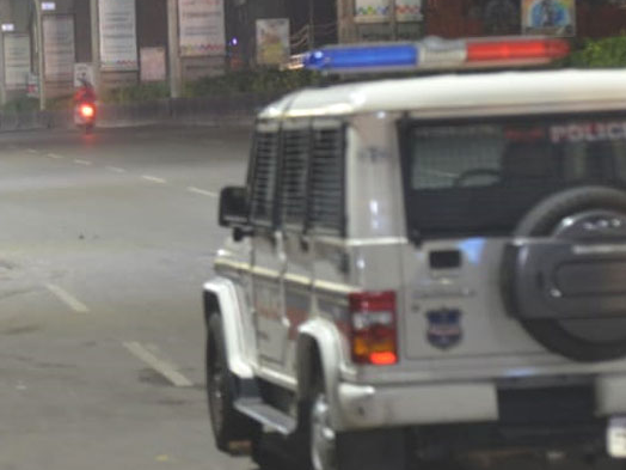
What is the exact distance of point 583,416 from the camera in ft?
28.5

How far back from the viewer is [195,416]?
40.9ft

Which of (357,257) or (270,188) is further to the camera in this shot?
(270,188)

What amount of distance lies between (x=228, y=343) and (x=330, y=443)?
1.76m

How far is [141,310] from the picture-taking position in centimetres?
1812

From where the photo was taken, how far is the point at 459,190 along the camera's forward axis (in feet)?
28.7

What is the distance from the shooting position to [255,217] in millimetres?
10368

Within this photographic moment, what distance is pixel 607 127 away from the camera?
881 cm

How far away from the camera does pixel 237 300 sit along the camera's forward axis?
1063 cm

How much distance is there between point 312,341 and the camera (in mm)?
9063

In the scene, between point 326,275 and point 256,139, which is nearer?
point 326,275

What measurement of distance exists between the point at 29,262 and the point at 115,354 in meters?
7.96

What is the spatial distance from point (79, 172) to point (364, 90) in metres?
32.8

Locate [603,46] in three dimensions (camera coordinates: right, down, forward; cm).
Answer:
(579, -376, 4243)

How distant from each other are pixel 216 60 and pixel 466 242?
219 feet

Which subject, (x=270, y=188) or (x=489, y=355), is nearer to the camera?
(x=489, y=355)

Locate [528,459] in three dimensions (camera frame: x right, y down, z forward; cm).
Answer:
(89, 93, 888)

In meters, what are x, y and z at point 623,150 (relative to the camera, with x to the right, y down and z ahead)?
(1.28, -0.35, 8.83)

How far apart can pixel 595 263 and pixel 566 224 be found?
196mm

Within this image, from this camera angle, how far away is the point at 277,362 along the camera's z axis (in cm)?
987

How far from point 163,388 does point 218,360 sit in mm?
2708
